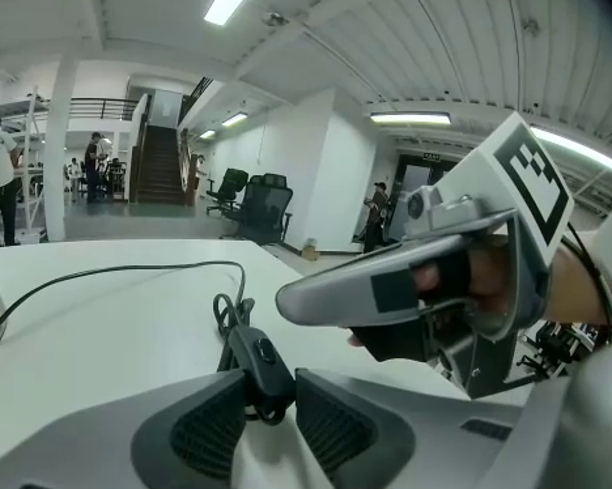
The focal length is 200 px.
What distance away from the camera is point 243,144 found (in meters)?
4.651

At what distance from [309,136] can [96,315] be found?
12.034 ft

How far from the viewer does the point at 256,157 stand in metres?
4.256

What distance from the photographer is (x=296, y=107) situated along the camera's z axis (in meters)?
3.442

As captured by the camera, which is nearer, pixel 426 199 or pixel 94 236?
pixel 426 199

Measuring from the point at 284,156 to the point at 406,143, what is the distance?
2714mm

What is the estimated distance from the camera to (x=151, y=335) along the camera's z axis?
128 millimetres

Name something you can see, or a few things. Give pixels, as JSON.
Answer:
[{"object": "small black inline switch", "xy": [263, 364]}]

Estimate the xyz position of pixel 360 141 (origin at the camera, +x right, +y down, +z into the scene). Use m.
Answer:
(1.028, -1.887, 3.556)

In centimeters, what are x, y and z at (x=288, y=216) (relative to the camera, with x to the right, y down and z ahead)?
(-20.3, -33.5, 234.4)

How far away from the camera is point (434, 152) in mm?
3730

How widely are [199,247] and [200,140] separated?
653.4cm

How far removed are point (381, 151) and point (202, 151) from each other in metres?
4.888

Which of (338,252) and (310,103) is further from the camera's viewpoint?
(338,252)

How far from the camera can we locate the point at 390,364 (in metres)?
0.189

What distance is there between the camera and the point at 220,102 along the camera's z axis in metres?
3.605

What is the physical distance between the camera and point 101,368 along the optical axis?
0.078 metres
